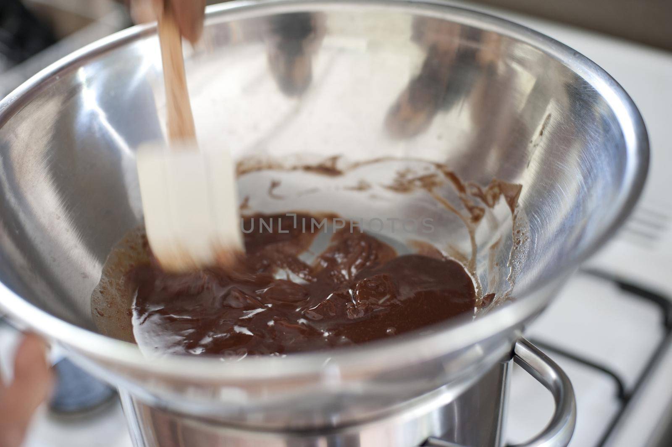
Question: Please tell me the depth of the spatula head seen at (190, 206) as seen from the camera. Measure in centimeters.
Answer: 54.1

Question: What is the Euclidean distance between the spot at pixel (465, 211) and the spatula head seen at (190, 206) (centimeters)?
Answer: 17.9

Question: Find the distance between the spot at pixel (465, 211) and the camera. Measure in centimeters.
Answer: 61.7

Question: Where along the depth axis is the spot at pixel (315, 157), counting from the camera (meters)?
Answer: 0.655

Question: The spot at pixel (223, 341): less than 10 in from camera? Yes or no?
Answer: No.

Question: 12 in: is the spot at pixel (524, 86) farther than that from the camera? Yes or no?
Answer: Yes.

